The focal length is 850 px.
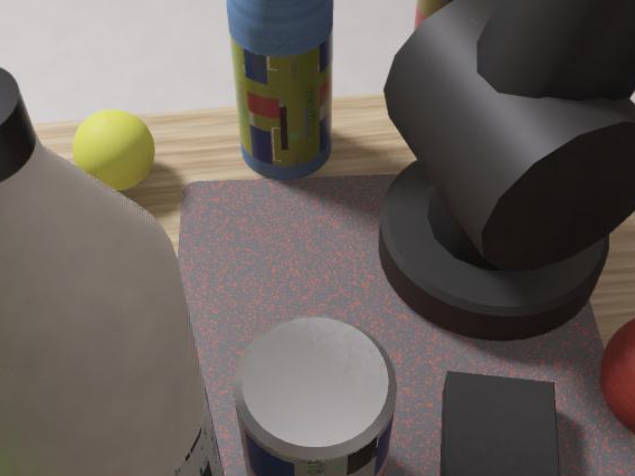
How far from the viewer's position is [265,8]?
0.50 meters

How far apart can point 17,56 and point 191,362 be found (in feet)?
5.96

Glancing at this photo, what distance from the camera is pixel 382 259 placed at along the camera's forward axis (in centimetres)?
54.7

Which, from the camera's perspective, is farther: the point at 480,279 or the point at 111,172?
the point at 111,172

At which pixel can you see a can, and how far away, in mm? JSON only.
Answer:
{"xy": [315, 411], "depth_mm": 373}

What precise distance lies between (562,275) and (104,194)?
0.34 meters

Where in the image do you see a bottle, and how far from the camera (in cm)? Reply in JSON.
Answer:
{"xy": [46, 310], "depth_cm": 22.7}

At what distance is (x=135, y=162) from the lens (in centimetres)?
57.2

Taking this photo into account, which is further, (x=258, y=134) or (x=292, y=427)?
(x=258, y=134)

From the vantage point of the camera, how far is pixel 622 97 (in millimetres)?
426

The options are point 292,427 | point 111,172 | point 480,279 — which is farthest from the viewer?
point 111,172

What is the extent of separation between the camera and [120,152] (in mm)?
564

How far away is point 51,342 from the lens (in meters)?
0.23

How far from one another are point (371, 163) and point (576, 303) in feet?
0.60

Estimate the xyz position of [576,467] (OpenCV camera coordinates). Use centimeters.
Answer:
(14.2, 12.6, 47.4)

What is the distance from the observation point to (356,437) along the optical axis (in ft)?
1.20

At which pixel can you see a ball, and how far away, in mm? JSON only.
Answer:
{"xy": [114, 149], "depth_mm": 563}

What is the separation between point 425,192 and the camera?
55.3 cm

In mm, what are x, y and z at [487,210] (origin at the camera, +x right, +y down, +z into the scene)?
(84, -14, 424)

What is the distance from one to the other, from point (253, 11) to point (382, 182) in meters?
0.16
